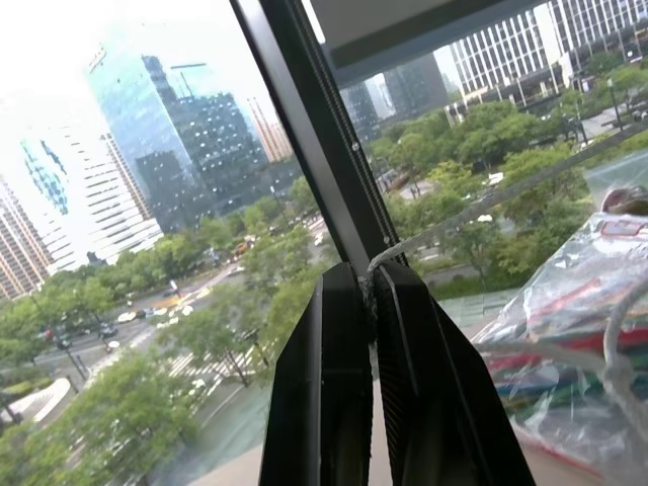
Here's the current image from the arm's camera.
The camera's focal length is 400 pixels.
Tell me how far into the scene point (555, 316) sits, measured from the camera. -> 14.4 in.
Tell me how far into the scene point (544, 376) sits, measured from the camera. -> 12.4 in.
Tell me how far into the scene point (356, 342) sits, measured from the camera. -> 2.7 in.
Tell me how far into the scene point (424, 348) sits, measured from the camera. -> 2.6 in.
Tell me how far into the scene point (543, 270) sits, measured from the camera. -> 18.1 in.
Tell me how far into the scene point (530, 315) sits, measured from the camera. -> 15.5 in.
